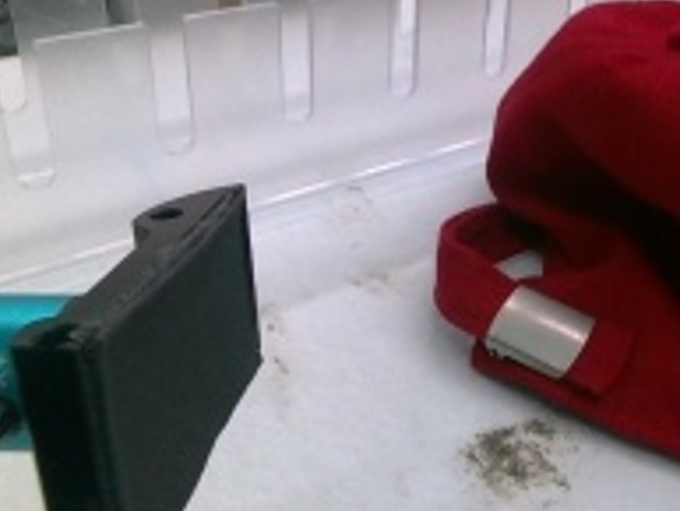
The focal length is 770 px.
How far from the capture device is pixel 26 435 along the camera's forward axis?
78 mm

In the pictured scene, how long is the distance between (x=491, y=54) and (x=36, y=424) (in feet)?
0.769

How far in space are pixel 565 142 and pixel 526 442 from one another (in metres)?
0.078

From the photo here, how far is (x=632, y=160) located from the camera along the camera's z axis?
171 millimetres

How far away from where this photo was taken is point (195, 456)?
0.088 metres

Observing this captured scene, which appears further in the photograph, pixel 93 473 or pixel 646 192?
pixel 646 192

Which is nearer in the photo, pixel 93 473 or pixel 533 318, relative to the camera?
pixel 93 473

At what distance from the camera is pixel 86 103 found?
0.226 meters

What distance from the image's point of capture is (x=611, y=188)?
198mm

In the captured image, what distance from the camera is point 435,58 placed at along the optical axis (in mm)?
262

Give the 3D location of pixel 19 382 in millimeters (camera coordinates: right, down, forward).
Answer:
(-26, 10, 70)

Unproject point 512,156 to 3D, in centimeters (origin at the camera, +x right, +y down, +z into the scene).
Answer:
(4.9, -2.8, 21.2)

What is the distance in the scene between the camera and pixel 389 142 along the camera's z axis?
275 millimetres

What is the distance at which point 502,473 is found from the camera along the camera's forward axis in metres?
0.165

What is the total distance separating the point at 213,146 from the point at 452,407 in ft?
0.380

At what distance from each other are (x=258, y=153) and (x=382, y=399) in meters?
0.102

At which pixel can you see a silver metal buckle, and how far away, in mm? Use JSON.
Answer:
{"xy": [540, 333], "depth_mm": 175}

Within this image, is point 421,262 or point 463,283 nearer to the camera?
point 463,283
